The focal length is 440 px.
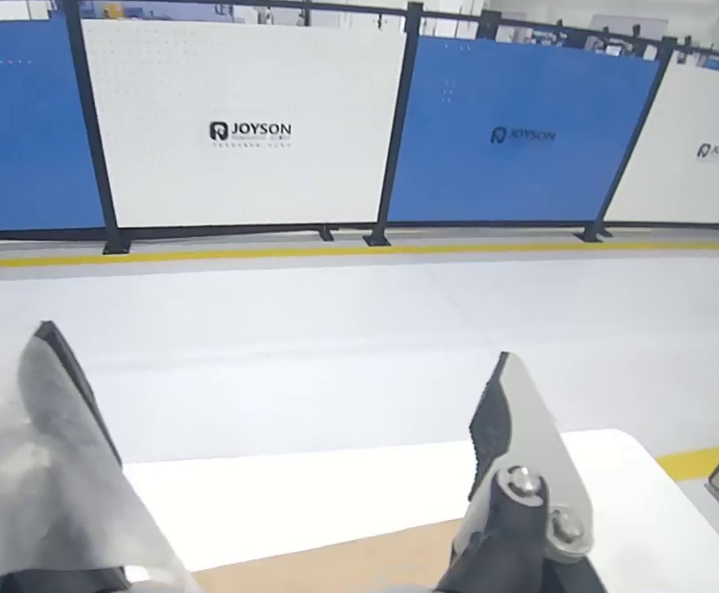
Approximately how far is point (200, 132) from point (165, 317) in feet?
3.104

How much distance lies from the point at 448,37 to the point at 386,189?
2.450 ft

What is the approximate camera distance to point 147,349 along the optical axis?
5.209 feet

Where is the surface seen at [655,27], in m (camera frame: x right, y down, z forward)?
(2.688, -2.456, 4.426)

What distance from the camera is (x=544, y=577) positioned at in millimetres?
81

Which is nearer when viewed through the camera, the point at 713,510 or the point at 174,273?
the point at 713,510

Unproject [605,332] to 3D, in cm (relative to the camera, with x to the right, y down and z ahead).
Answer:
(110.3, 17.0, 215.9)

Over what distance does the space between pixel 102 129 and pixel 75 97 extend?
17.0cm

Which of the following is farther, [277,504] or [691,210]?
[691,210]

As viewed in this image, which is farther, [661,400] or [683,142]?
[683,142]

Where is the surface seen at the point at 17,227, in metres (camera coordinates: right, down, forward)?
(-1.780, -0.382, 2.029)

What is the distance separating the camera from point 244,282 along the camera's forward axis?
6.935 feet

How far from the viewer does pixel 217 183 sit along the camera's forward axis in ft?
7.386

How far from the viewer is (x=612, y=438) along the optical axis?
2.288 ft

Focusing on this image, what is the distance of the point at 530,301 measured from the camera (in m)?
2.315

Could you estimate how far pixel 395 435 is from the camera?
1433 millimetres

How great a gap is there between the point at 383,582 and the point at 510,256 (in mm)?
2597

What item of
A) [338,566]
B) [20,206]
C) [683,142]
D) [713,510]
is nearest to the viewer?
[338,566]

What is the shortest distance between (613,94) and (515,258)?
98.9 centimetres

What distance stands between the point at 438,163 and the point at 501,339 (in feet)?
3.552

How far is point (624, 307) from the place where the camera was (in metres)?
2.372

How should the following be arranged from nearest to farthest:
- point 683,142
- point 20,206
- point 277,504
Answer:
point 277,504 < point 20,206 < point 683,142

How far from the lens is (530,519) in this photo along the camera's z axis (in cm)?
8.0
